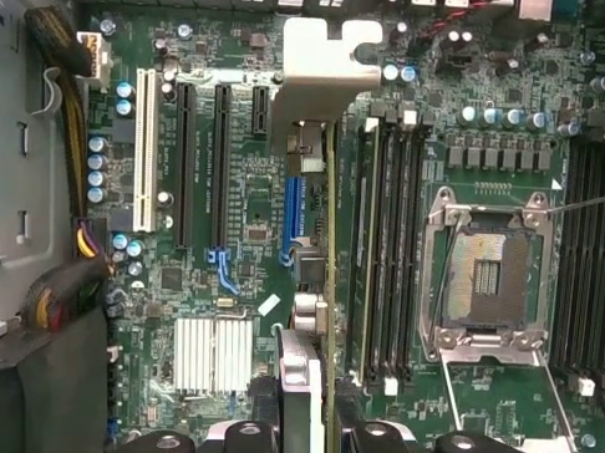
viewer distance to the motherboard at (501, 123): 28.9 cm
the point at (503, 393) depth (from camera): 29.9 cm
range the motherboard at (501, 123) to the point at (339, 351): 16.1 cm
camera range to the point at (111, 296): 26.3 cm
the point at (362, 381) distance from viewpoint: 27.8 cm
the point at (579, 375) depth: 28.7 cm
Euclidean the point at (237, 147)–the point at (111, 296): 10.8 cm
